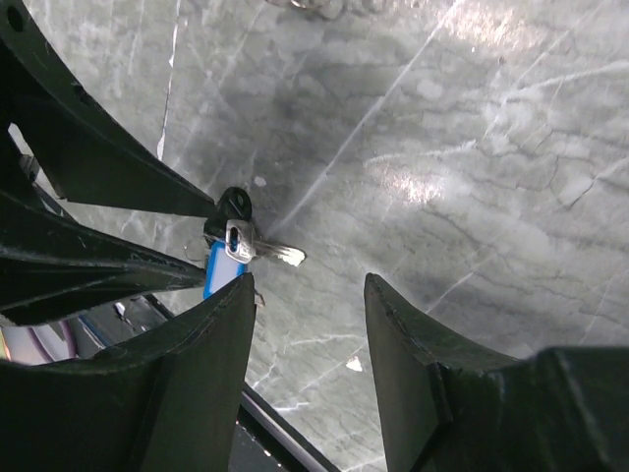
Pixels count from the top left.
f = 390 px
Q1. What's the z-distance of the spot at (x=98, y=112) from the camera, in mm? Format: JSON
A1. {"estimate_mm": 157}

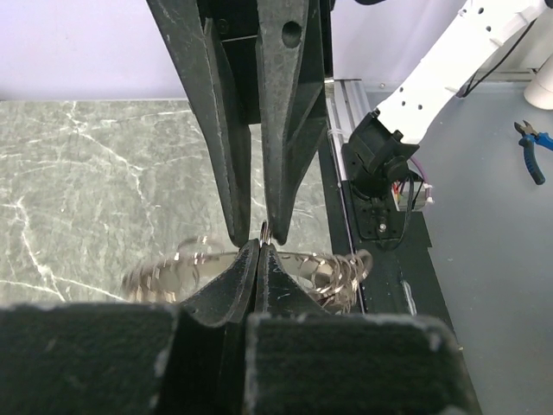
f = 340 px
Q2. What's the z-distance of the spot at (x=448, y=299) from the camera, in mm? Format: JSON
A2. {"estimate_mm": 485}

